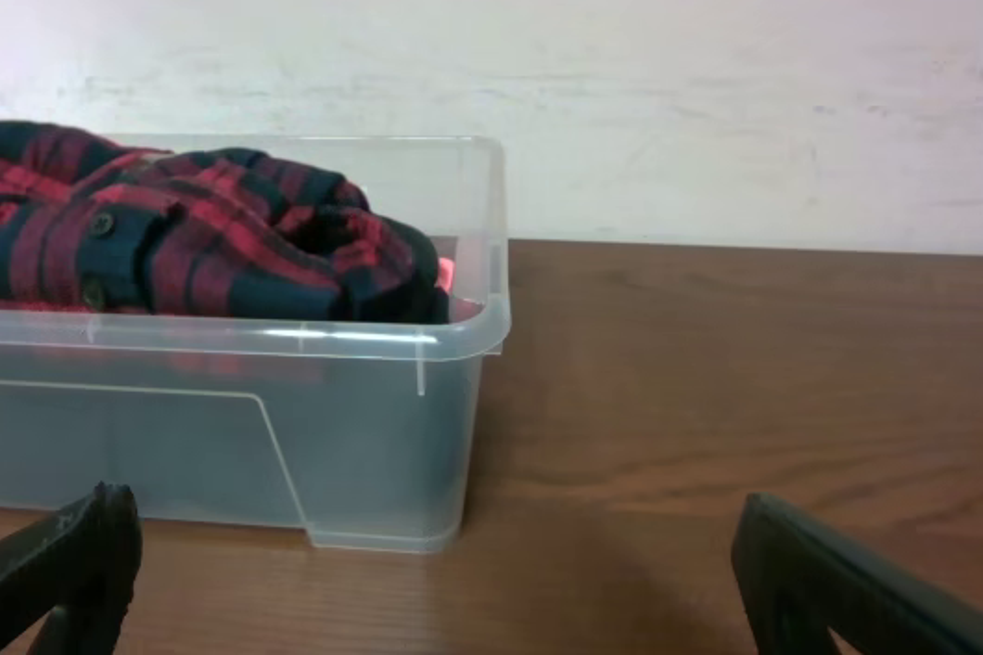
Operator: how far is the dark cloth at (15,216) off the gripper centerline, left or right? Answer in centimeters.
Robot: Left: 16.1 centimetres
Operator: What vertical offset, in the gripper frame, lies between the dark cloth and the gripper's approach axis? Answer in centimeters.
Robot: Up: 1.2 centimetres
Operator: Measured only along the gripper's pointing direction, how far away from the fingertips is the dark cloth? Answer in centimeters.
Robot: 15.0 centimetres
